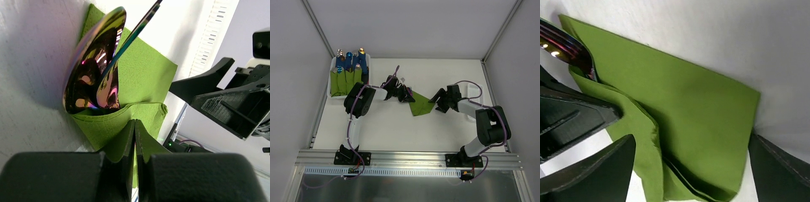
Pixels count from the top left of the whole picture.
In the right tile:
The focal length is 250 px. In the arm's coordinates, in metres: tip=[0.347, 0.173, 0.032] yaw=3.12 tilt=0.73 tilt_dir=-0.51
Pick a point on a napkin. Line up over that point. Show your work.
Napkin: at (680, 102)
Spot straight below the gripper: (715, 119)
Offset right in the image ≈ -0.030 m
Offset up in the image ≈ 0.001 m
Image right, in the arm's axes = (cos(yaw), sin(yaw)) = (cos(3.12), sin(3.12)) = (-1.000, 0.022)
Image up, in the arm's axes = (-sin(yaw), cos(yaw)) = (-0.022, -1.000)
Move = offset right · image right + offset up · image up = -0.030 · (-1.000, 0.022) + 0.001 · (-0.022, -1.000) = (0.030, -0.002) m
Target = tip + move = (0.347, 0.173) + (0.030, -0.002) = (0.377, 0.171) m
Length of the move = √(0.030² + (-0.002)²) = 0.030 m
Lined up to begin with (within 0.02 m)? 0.030 ≥ 0.02, so no
